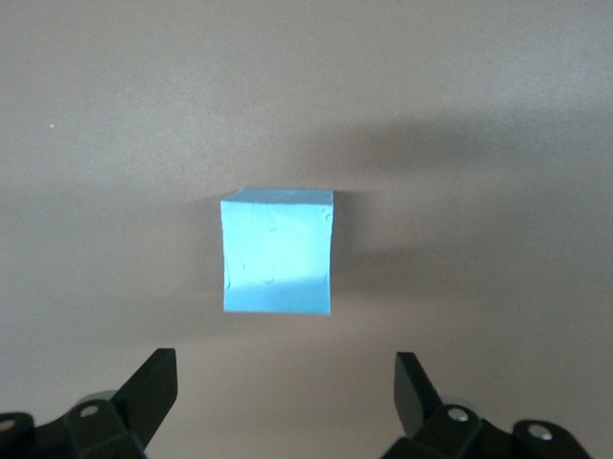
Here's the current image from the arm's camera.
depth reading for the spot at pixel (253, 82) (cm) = 22.8
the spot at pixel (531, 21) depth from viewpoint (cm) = 21.5
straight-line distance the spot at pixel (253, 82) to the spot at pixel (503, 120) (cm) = 15.6
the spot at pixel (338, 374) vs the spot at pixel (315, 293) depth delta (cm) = 8.6
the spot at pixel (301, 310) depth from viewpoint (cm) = 18.7
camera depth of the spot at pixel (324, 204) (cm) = 18.4
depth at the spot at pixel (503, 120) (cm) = 22.8
